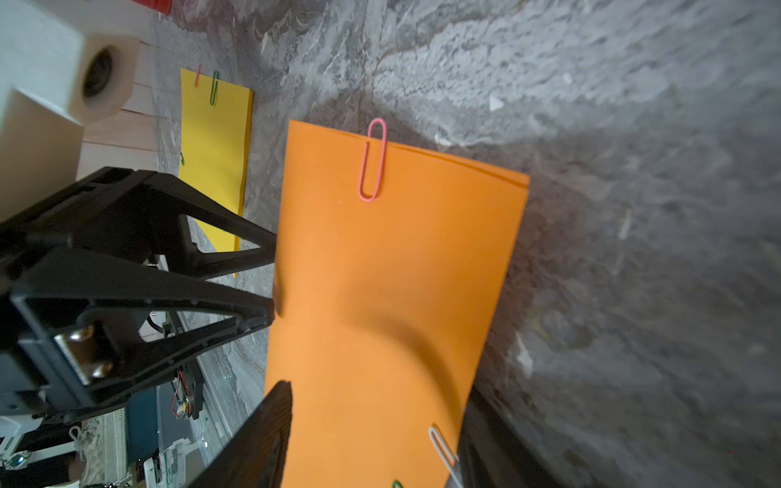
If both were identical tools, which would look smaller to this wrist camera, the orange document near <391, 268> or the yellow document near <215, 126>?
the yellow document

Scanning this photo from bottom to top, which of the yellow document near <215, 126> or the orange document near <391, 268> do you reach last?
the yellow document

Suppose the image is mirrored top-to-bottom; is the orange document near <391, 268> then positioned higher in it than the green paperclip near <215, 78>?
yes

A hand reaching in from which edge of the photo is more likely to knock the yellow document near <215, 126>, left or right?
left

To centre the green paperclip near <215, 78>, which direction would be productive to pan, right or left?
left

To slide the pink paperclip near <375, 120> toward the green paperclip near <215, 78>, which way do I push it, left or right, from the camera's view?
left

